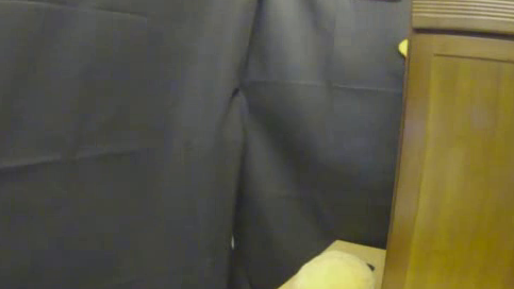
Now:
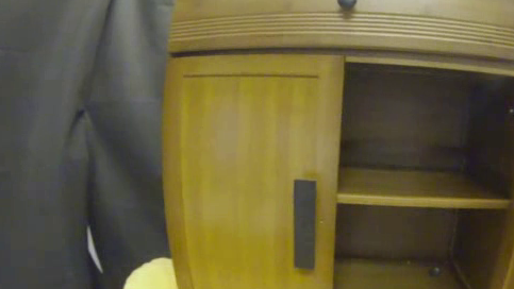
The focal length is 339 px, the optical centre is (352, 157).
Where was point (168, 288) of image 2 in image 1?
[354, 284]
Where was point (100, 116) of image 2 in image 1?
[256, 96]
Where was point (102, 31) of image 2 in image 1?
[256, 10]
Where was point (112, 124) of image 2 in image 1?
[271, 106]
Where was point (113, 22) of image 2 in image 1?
[268, 2]
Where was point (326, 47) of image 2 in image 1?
out of view
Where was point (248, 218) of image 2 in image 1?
[495, 211]
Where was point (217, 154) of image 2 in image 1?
[473, 142]
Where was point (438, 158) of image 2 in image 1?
out of view
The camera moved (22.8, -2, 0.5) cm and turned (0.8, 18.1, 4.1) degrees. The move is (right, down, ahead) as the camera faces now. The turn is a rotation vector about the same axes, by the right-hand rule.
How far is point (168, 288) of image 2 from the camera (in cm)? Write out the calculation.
Match in image 1: (354, 284)
Lens distortion: too large to triangulate
Depth: about 64.8 cm
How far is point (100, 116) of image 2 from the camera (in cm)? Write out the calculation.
Match in image 1: (256, 96)
Lens distortion: too large to triangulate
Depth: about 99.2 cm
